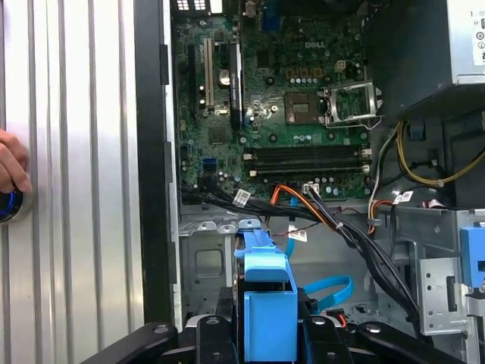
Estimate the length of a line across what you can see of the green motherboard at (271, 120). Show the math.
Real size ≈ 20.5 cm
Endpoints: (270, 30), (273, 187)
Apparent size = √((273 − 270)² + (187 − 30)²) = 157 px
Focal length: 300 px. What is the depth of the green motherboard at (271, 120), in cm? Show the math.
Depth = focal length × real size / apparent size = 300 × 20.5 / 157 = 39.2 cm
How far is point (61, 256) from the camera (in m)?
0.391
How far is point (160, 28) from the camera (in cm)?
23.0
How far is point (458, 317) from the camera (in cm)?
23.8
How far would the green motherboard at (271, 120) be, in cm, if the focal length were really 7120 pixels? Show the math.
Depth = focal length × real size / apparent size = 7120 × 20.5 / 157 = 929.7 cm
